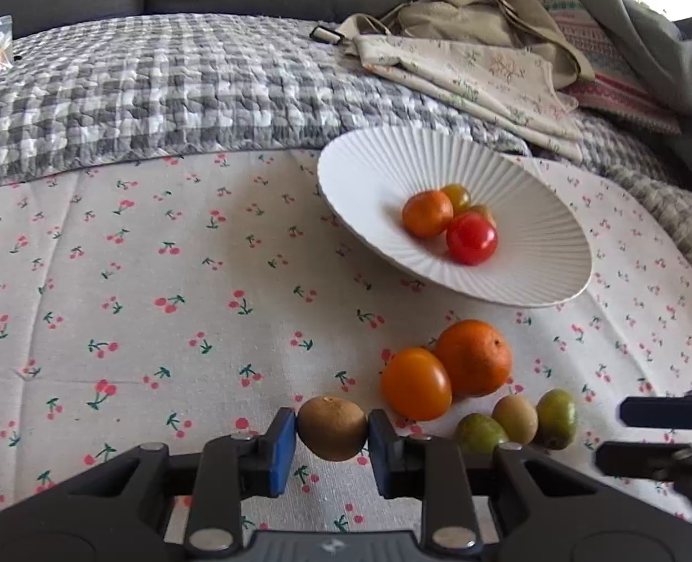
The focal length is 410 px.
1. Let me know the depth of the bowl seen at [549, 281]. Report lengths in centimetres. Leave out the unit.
25.9
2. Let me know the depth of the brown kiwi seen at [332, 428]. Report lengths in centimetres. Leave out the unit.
13.3
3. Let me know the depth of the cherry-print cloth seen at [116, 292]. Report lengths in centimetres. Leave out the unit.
22.2
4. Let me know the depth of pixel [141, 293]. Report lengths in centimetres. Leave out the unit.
22.5
